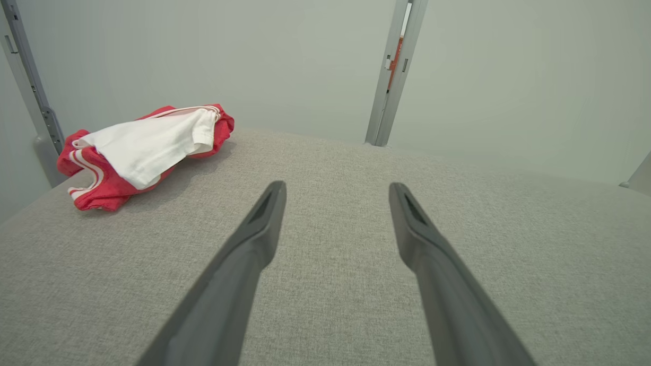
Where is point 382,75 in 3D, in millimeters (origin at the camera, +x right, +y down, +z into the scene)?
(161, -303, 714)

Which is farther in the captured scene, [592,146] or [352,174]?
[592,146]

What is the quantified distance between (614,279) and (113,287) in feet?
1.563

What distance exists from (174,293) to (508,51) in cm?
89.1

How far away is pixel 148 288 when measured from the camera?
0.199 m

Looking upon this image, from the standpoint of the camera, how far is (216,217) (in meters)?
0.266

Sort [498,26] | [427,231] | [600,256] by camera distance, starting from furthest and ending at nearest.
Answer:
[498,26], [600,256], [427,231]

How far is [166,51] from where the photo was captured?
0.687 m

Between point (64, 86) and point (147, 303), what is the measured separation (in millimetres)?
918

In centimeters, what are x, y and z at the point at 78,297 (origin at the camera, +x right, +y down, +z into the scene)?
(-18.3, 8.5, 18.7)

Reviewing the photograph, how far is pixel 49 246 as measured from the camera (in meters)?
0.219

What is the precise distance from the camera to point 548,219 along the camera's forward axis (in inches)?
13.26

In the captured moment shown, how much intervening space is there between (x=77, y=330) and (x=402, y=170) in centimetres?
38.8

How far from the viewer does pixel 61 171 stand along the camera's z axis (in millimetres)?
367

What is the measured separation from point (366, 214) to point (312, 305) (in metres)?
0.123

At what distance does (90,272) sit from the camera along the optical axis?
0.666ft

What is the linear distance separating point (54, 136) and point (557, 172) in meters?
1.655

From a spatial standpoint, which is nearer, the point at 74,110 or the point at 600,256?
the point at 600,256

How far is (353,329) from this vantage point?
194mm

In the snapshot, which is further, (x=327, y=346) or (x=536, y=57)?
(x=536, y=57)

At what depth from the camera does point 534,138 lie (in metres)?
0.805

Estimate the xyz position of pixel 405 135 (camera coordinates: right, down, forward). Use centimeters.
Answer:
(25.1, -15.0, 81.0)

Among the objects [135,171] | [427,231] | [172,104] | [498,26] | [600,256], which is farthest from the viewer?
[172,104]
